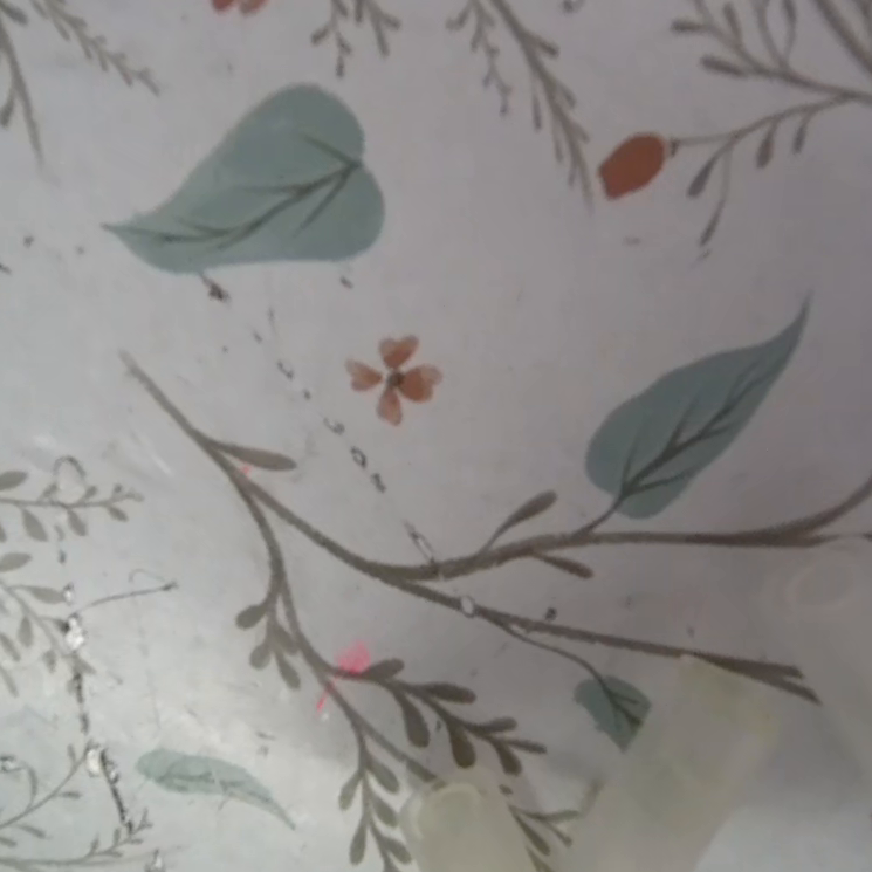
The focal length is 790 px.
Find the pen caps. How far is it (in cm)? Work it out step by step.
Pixel: (675, 804)
Opposite edges: (615, 765), (719, 828)
Span in pixels = √((719 − 615)² + (828 − 765)²) = 122 px
Real span ≈ 1.9 cm
Depth = focal length × real span ÷ span in pixels = 790 × 1.9 ÷ 122 = 12.3 cm
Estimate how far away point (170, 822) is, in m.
0.125
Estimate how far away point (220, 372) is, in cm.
10.6
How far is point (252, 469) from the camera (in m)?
0.110
